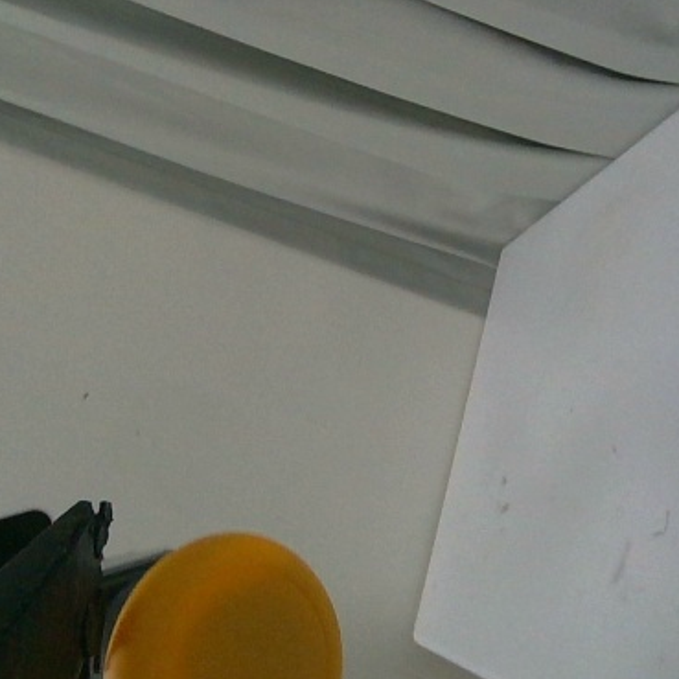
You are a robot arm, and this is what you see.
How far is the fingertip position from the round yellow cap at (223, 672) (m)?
0.029
